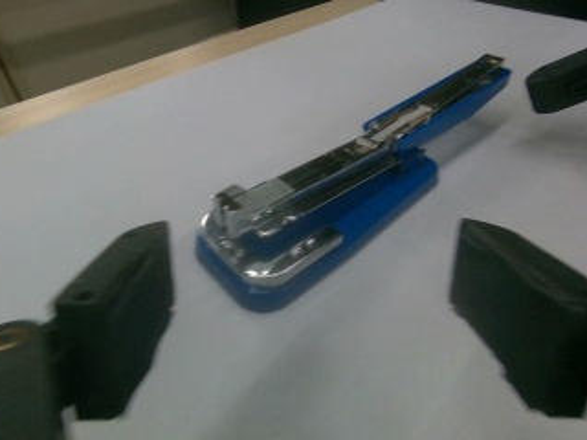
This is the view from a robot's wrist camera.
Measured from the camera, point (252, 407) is 13.5 centimeters away.
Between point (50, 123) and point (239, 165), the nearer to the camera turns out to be point (239, 165).
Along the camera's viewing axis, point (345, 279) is 17.5 centimeters out.
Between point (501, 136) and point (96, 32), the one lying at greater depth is point (96, 32).
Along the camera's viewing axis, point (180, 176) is 23.0 centimeters out.
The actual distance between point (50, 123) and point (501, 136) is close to 30.8 centimeters.
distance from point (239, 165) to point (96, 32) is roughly 133.0 centimeters
